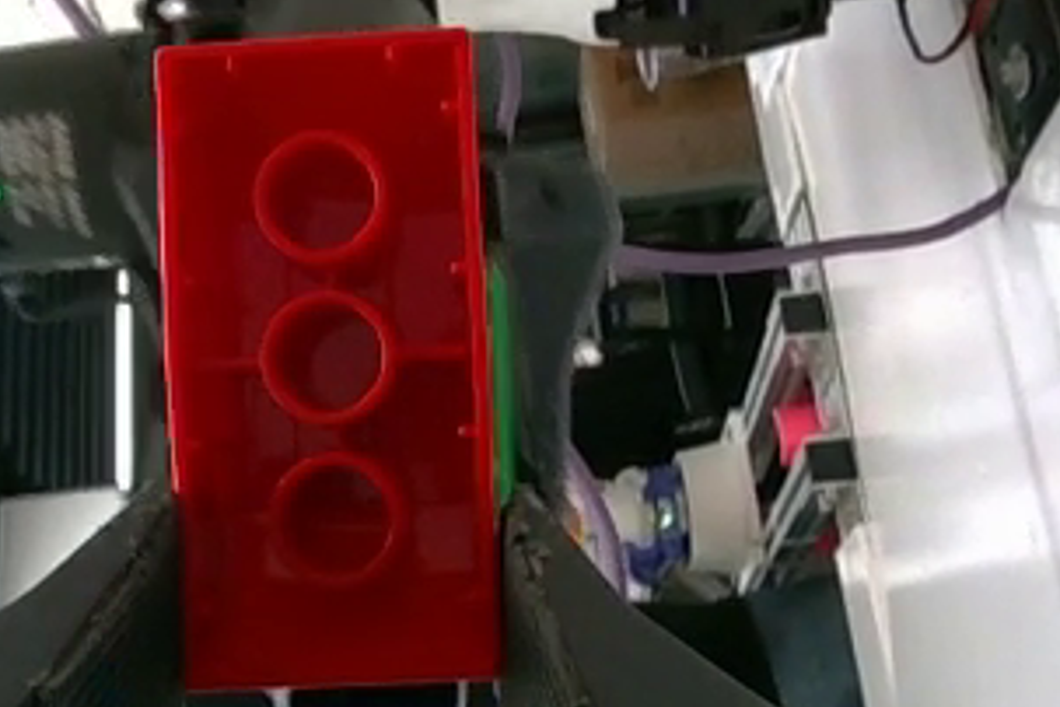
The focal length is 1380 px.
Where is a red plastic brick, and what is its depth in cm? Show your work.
Location: (320, 159)
Edges: (309, 41), (345, 684)
Size in pixels = √((345 − 309)² + (684 − 41)²) = 644 px
Real size ≈ 6.1 cm
Depth = focal length × real size / size in pixels = 1380 × 6.1 / 644 = 13.1 cm
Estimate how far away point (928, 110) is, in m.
0.658
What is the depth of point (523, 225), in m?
0.222
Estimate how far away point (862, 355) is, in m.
0.875
